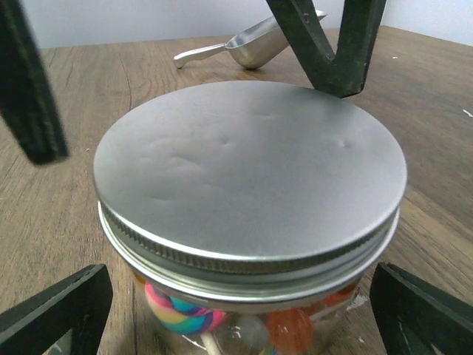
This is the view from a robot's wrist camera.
Question: how wide would u say the lid is
Answer in cm.
Answer: 7.1 cm

Question: Where along the depth axis is the lid, counting from the camera in cm?
Answer: 6.7 cm

Question: What distance separates the lid at pixel <260, 181> from the scoop at pixel <255, 46> in cm?
Answer: 29.2 cm

